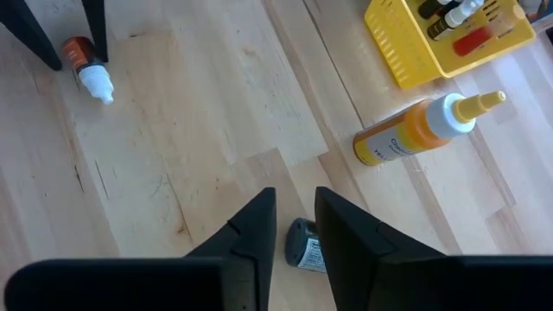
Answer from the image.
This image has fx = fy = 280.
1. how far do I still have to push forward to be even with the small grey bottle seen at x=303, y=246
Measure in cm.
6.0 cm
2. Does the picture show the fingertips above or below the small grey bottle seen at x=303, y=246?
above
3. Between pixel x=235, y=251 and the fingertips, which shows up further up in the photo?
the fingertips
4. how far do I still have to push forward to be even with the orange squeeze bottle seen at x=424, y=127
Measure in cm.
8.3 cm
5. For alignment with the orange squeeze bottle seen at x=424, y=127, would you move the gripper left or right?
right
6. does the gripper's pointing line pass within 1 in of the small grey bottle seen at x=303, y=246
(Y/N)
N
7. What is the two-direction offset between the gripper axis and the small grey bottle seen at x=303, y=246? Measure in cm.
right by 0.9 cm, then down by 6.9 cm
